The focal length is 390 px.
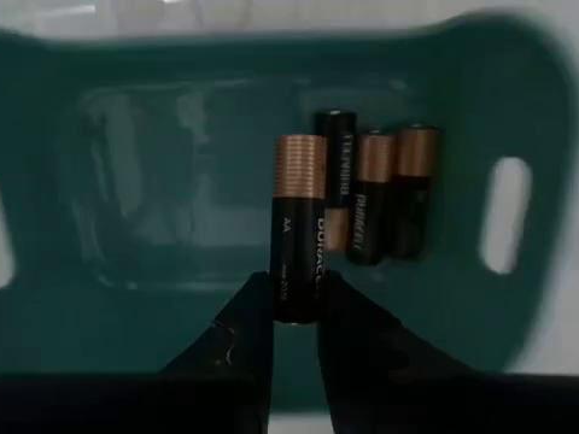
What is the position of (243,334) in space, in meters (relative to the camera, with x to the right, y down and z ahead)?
(-0.008, 0.021, 0.068)

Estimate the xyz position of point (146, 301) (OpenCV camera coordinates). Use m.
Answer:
(-0.057, 0.034, 0.152)

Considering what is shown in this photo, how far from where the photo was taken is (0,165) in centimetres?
11.2

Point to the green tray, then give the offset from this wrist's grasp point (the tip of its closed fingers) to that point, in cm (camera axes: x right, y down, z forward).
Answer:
[228,72], offset (-2.3, -7.0, 2.8)

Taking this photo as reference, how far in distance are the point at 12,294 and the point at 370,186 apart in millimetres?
121

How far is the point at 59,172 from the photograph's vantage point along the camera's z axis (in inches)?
5.42

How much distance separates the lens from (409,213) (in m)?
0.138

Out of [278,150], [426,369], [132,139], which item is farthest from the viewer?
[132,139]

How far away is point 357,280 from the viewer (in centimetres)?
15.2

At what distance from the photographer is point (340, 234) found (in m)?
0.142

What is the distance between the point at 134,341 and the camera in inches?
5.32

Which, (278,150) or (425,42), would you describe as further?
(425,42)

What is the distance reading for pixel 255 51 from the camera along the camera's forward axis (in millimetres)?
136

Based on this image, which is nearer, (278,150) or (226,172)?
(278,150)

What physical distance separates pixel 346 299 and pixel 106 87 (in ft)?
0.371

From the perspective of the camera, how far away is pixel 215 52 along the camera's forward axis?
13.5 cm

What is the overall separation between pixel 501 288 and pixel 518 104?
5.1 cm

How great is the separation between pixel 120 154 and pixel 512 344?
0.140 meters
